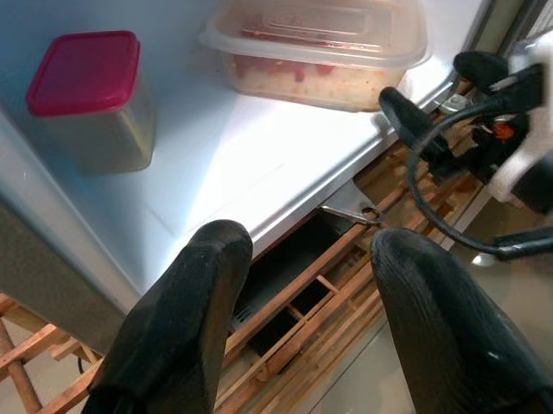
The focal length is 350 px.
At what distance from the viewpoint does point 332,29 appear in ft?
1.135

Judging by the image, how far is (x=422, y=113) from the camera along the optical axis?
279mm

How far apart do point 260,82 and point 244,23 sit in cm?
6.8

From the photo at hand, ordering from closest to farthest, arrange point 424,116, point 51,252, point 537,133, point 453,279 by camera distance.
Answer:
point 453,279, point 51,252, point 537,133, point 424,116

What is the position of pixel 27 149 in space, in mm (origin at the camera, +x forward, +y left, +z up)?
(115, 83, 19)

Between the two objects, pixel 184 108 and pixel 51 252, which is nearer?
pixel 51 252

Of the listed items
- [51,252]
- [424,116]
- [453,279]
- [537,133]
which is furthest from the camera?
[424,116]

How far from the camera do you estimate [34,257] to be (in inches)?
5.20

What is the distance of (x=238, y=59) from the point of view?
32.1 cm

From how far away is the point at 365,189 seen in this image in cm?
33.1

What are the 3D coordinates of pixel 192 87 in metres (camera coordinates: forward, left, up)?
(0.347, 0.087, 0.118)

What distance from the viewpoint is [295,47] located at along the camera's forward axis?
1.052 ft

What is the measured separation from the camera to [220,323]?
0.237 feet

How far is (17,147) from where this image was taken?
110mm

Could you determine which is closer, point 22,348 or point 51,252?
point 51,252

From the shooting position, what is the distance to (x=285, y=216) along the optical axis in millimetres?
264

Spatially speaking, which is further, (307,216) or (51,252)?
(307,216)

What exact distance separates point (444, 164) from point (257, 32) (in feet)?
0.695

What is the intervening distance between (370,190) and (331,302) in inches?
4.71

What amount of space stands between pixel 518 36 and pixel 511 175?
0.564 feet

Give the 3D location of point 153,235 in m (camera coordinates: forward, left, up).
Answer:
(0.247, 0.089, -0.020)

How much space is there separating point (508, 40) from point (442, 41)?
0.056 metres

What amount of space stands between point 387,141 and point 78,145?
0.254 metres
